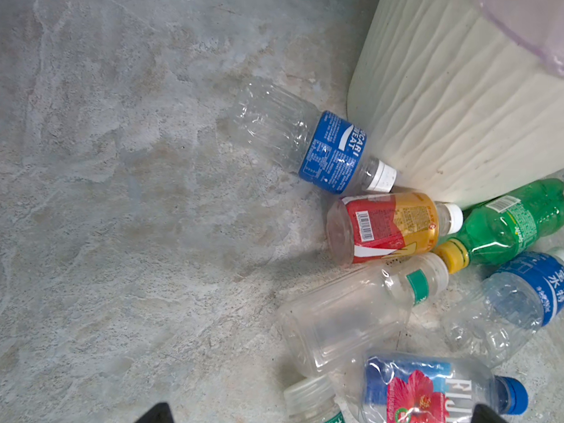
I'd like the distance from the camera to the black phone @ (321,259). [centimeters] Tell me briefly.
I can't tell, because I don't see any black phone.
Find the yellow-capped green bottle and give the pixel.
(507,229)
